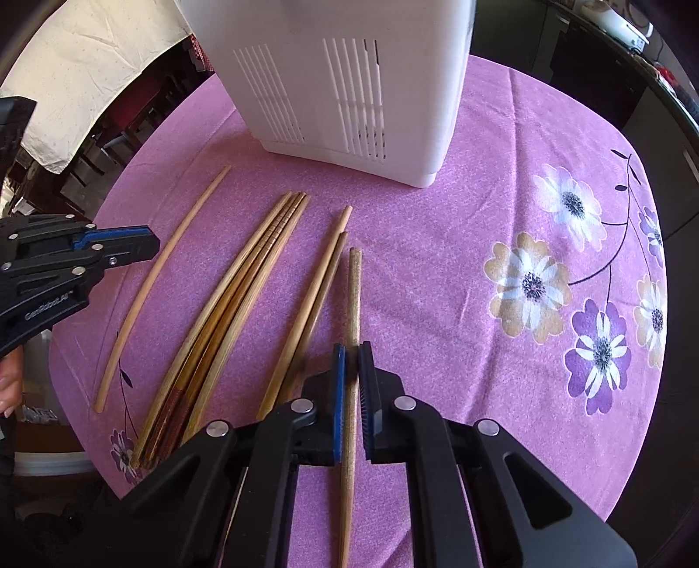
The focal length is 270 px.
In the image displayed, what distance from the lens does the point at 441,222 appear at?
0.148m

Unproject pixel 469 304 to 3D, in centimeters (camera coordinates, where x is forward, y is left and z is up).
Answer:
(13.1, -6.4, -0.8)

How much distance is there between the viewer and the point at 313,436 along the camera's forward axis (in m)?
0.071

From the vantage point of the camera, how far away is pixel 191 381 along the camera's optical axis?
136 mm

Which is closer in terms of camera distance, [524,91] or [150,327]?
[150,327]

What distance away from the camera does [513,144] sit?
15.9cm

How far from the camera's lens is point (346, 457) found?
11.5cm

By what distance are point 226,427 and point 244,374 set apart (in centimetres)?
7.3

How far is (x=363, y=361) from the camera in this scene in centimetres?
10.5

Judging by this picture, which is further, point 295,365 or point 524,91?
point 524,91

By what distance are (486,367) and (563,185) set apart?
15.2 centimetres

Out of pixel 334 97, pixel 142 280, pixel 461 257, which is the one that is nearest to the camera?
pixel 334 97

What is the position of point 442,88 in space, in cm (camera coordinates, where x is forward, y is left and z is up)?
(8.2, -3.8, 8.0)

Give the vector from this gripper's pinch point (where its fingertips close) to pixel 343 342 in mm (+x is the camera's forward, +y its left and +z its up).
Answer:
(6, 3, 9)

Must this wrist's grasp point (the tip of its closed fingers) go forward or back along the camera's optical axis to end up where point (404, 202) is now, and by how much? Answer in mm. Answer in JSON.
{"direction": "forward", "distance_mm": 26}

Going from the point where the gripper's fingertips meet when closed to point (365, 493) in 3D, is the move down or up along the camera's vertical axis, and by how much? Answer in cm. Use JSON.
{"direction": "down", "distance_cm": 7.0}

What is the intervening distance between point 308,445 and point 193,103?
15.17 inches

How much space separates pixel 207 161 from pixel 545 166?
11.02 inches

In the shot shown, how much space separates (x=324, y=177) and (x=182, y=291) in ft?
0.406

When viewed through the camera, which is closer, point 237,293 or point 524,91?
point 237,293

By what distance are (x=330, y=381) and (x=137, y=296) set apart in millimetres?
174

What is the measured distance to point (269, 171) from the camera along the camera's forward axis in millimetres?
178

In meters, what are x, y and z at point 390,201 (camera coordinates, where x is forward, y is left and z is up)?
(0.156, -0.026, 0.052)

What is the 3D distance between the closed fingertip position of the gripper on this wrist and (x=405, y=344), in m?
0.029

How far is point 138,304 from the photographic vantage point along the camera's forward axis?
0.162 metres

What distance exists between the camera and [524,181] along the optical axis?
0.148 metres

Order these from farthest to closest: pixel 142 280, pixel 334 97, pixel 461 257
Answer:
pixel 142 280 > pixel 461 257 > pixel 334 97
